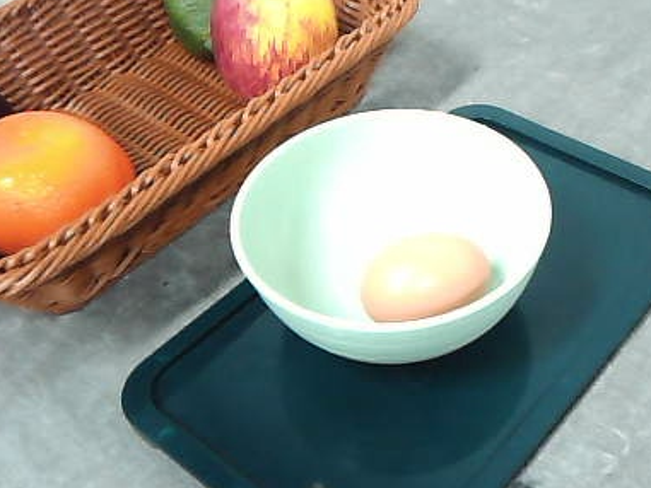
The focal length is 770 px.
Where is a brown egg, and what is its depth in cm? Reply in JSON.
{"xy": [428, 277], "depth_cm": 32.1}
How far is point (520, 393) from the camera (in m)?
0.332
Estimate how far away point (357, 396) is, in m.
0.335
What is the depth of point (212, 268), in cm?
39.0
